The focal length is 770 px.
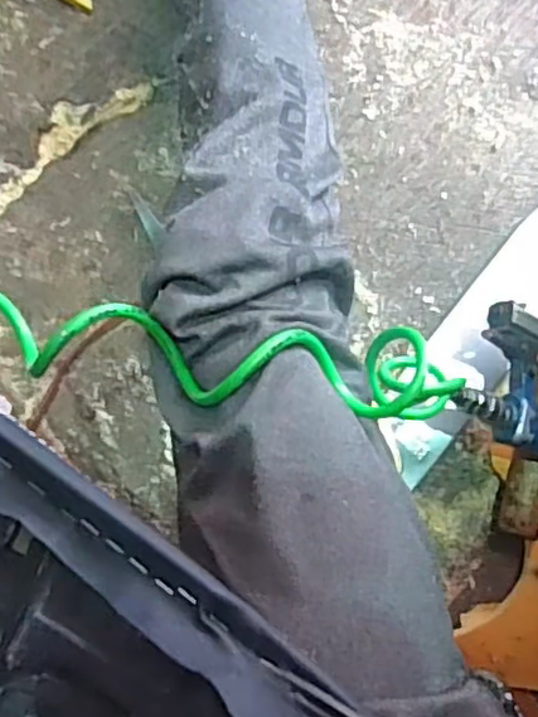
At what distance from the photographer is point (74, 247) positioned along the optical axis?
2.311 ft

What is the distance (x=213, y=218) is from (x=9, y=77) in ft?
1.179

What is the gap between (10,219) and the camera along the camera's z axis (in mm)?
708

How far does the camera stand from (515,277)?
0.688 m

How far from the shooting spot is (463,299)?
69.2cm

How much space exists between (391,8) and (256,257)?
38.8 cm

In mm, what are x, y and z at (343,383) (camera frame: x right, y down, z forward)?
(45, 16, 454)

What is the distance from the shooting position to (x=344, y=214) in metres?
0.701

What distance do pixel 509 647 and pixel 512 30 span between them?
0.559 metres

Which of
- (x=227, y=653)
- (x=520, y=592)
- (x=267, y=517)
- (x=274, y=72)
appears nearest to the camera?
(x=227, y=653)

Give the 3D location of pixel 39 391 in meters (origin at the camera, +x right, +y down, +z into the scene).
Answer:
(-0.196, 0.031, 0.704)

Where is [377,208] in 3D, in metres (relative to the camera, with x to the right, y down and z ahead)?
(0.101, -0.134, 0.700)

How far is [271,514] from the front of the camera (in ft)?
1.358

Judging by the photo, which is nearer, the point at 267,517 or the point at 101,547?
the point at 101,547

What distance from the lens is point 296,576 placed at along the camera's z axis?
0.410 meters

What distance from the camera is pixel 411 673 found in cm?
40.0

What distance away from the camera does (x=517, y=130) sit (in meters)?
0.700

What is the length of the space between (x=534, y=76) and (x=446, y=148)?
0.106 m

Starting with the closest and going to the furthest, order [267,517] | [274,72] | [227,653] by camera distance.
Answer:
1. [227,653]
2. [267,517]
3. [274,72]

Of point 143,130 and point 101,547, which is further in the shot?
point 143,130

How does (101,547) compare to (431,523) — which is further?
(431,523)

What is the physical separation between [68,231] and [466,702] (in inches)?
20.02
